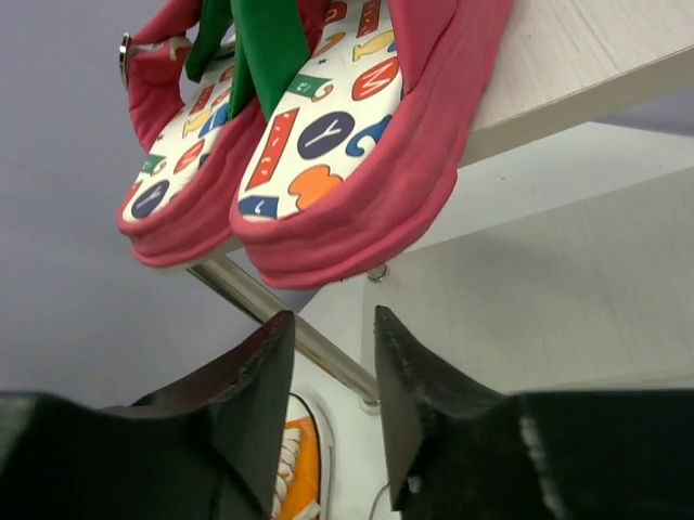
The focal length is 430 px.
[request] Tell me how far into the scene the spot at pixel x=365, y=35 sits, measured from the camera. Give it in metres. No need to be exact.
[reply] That's 0.19 metres.
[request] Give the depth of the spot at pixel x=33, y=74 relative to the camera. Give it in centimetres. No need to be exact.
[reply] Around 42 centimetres.
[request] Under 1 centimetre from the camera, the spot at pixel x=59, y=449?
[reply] Nope
